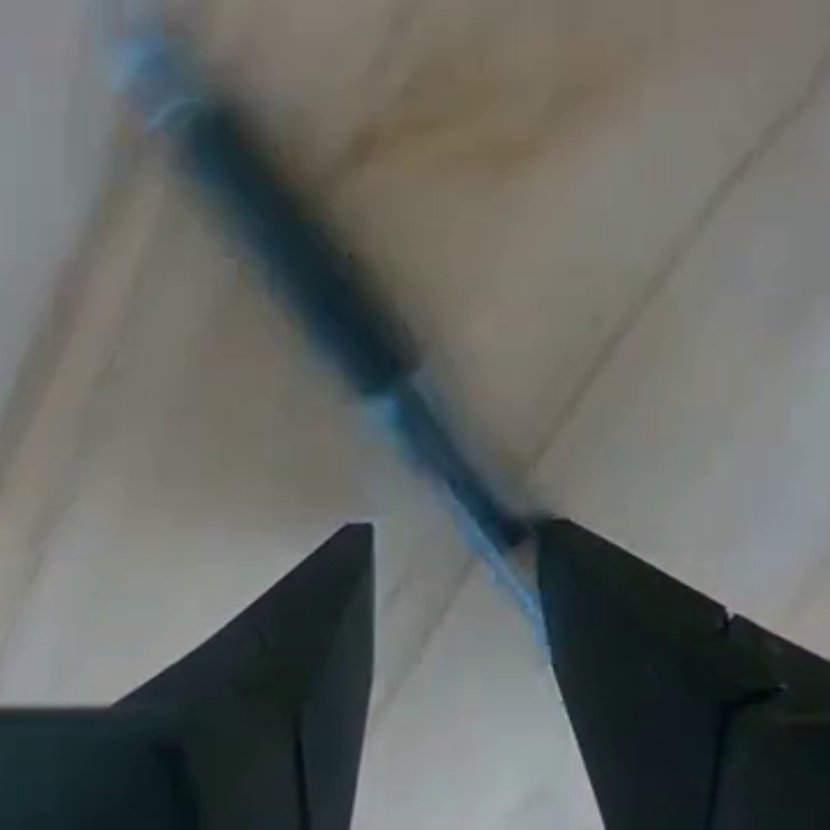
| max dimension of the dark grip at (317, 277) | 0.045m |
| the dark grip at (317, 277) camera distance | 0.101m |
